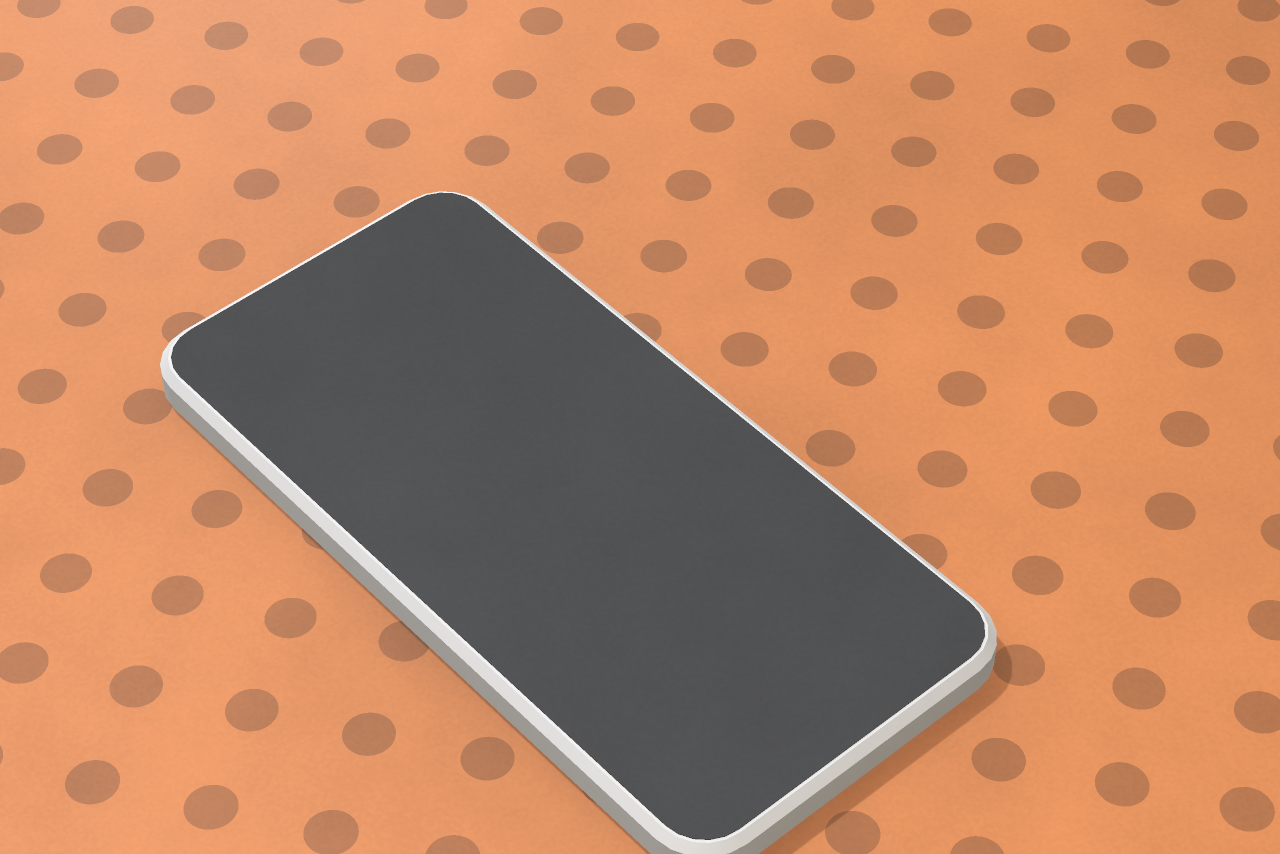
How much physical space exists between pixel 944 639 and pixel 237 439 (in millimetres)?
124

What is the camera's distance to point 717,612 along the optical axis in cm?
49.4

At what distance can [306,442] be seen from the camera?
1.702ft

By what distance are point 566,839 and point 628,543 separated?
0.177ft

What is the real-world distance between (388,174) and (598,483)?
93 mm

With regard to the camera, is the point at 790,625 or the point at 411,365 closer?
the point at 790,625

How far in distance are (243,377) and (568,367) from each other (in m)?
0.055

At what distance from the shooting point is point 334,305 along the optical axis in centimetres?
54.1

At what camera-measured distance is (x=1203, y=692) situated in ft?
1.621

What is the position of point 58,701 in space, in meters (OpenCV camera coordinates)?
(-0.092, 0.044, 0.492)

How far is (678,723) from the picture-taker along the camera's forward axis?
47.9 cm

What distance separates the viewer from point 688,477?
514mm

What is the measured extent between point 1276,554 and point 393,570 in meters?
0.146

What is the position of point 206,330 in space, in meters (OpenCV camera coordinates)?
(-0.075, -0.017, 0.537)

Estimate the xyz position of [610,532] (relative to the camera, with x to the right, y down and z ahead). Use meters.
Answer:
(-0.005, 0.017, 0.506)

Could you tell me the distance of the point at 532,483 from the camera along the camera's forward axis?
513 millimetres

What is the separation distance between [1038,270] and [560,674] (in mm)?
131

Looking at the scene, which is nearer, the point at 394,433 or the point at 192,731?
the point at 192,731

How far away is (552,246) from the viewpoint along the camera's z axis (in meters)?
0.563

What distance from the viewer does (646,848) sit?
471mm
